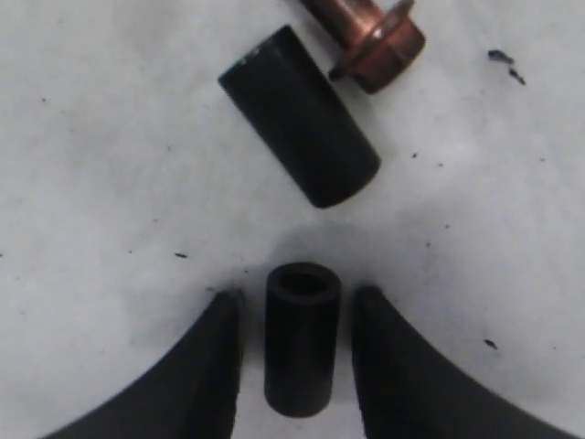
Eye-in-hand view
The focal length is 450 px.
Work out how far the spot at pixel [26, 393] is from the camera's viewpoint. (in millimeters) It's 134mm away.
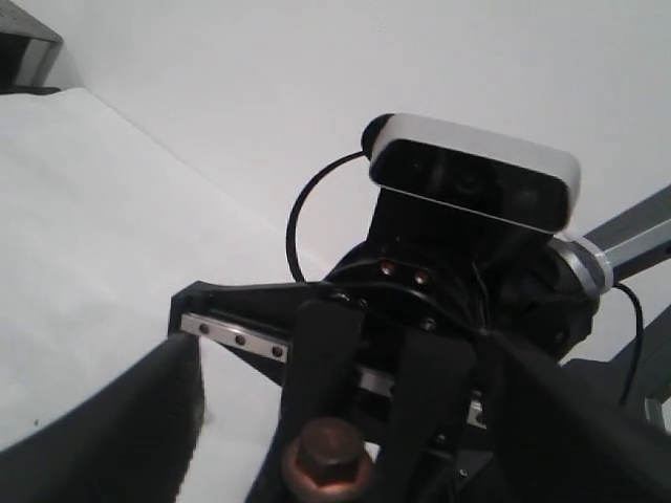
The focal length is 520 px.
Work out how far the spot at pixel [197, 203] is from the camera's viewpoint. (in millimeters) It's 686mm away.
